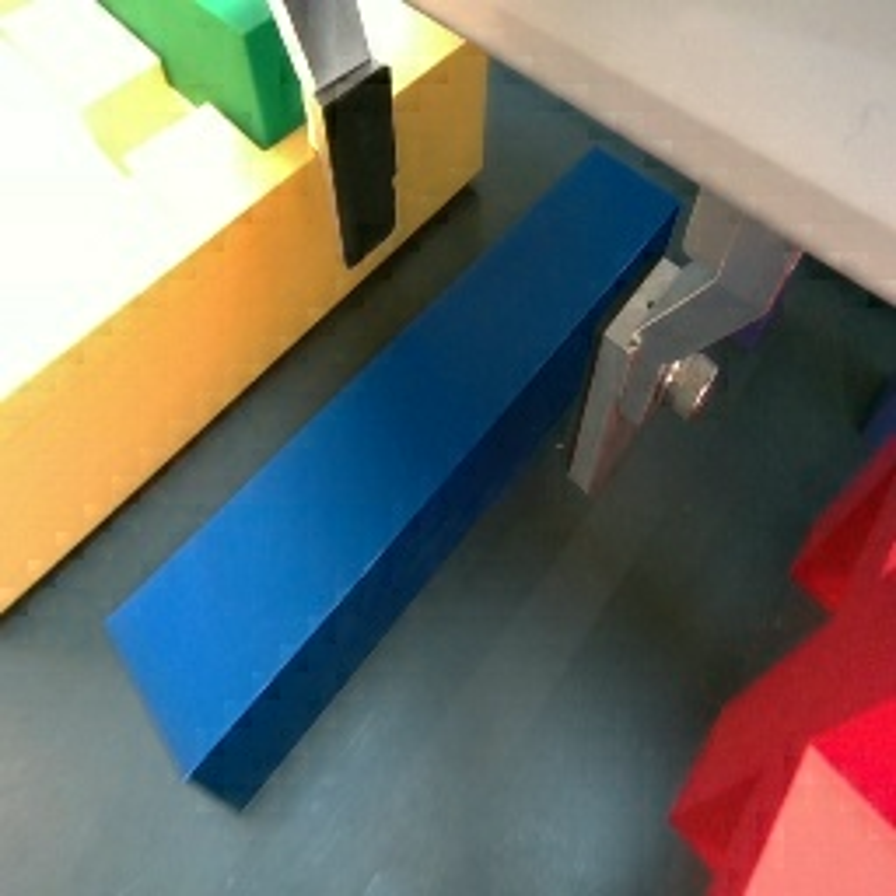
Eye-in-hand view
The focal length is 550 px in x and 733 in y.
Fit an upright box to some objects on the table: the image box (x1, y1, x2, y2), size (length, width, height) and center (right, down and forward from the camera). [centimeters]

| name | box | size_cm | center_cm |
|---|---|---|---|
| blue rectangular block | [108, 154, 676, 805] | [19.4, 4.0, 3.7] | [0.1, -0.5, 17.3] |

